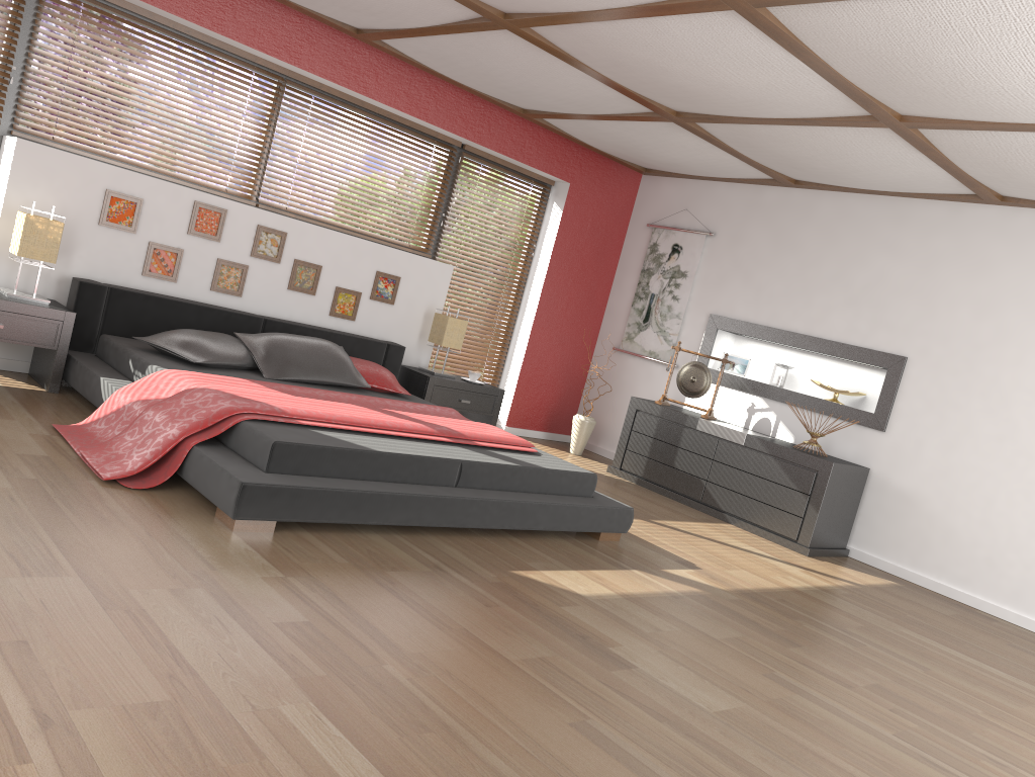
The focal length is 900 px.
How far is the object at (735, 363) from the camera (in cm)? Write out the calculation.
Endpoints: (725, 354), (749, 359)
Real size ≈ 19.0 cm
Apparent size = √((749 − 725)² + (359 − 354)²) = 25 px
Depth = focal length × real size ÷ apparent size = 900 × 19.0 ÷ 25 = 684.0 cm
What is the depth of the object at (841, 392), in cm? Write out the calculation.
Endpoints: (810, 380), (865, 394)
Real size ≈ 40.0 cm
Apparent size = √((865 − 810)² + (394 − 380)²) = 57 px
Depth = focal length × real size ÷ apparent size = 900 × 40.0 ÷ 57 = 631.6 cm
